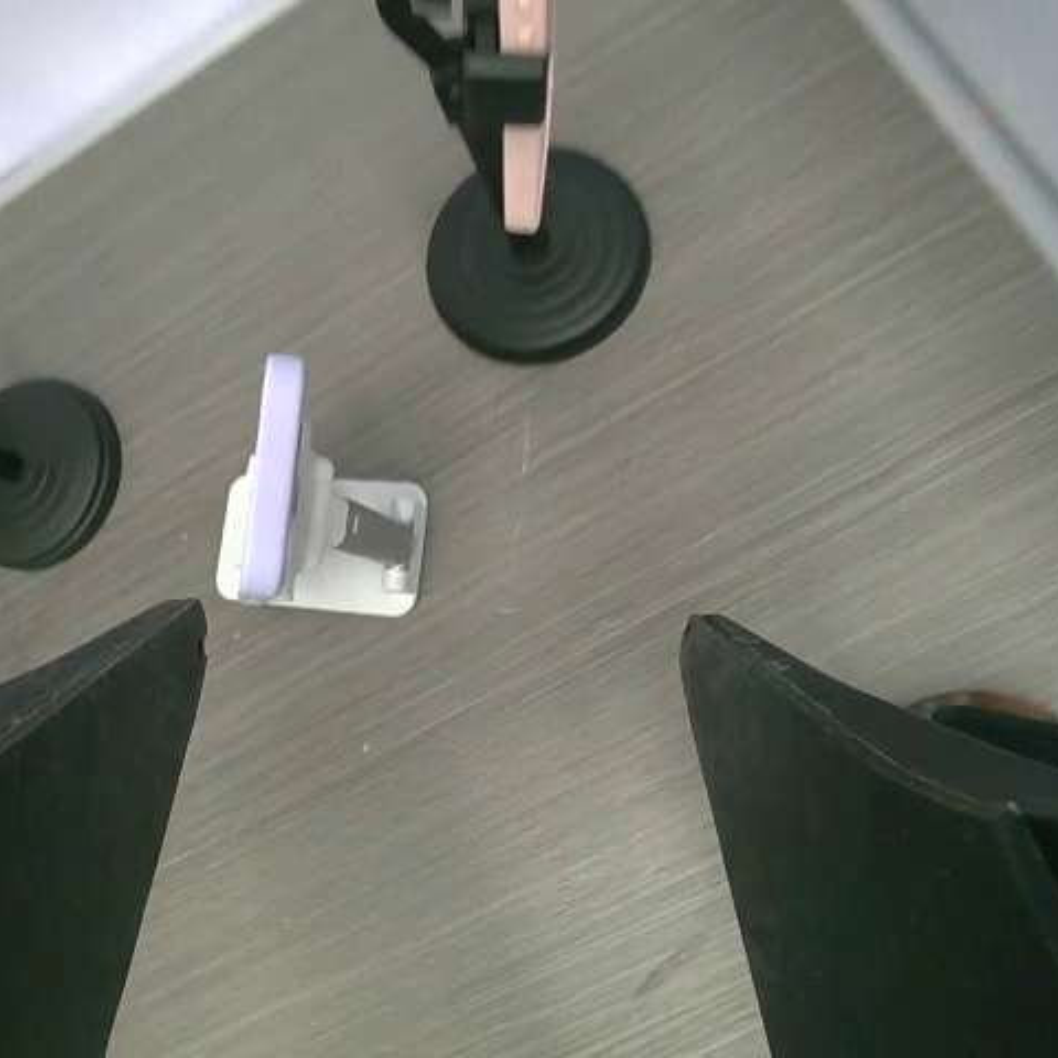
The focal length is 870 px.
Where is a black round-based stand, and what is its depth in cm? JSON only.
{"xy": [538, 252], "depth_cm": 41.3}
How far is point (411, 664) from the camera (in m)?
0.417
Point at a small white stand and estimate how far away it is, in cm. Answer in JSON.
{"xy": [369, 554], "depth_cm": 37.3}
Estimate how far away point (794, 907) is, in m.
0.101
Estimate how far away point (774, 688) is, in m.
0.107
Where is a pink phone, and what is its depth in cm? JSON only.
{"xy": [523, 177], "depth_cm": 28.4}
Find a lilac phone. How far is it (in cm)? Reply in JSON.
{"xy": [272, 472], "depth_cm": 25.4}
